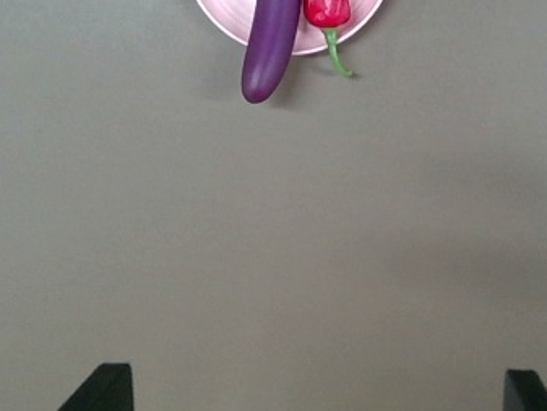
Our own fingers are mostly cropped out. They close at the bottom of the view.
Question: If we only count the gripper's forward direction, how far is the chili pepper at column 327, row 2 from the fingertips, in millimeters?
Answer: Roughly 412 millimeters ahead of the tips.

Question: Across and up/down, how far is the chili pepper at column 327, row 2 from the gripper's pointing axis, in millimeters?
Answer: Move the gripper 19 millimeters left and 174 millimeters up.

